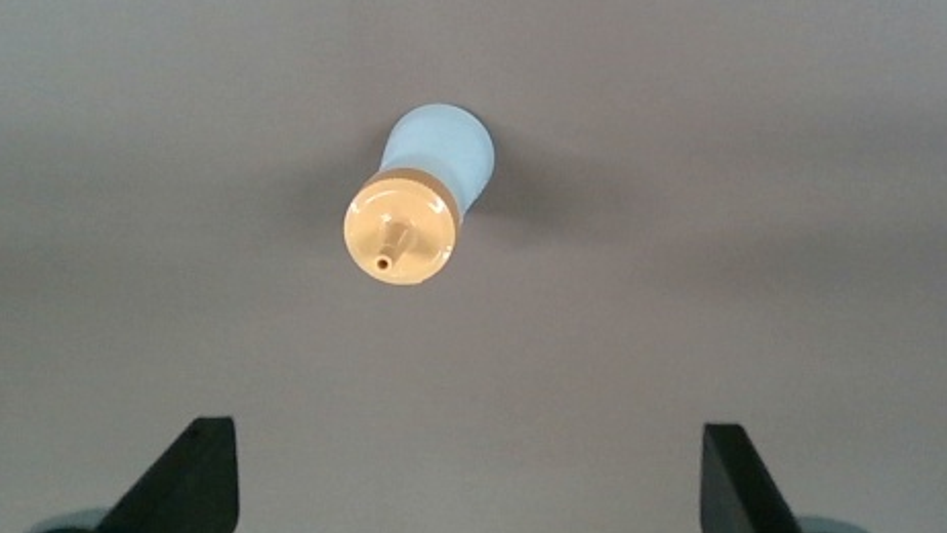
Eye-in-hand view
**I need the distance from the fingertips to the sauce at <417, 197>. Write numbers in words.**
twenty-one centimetres

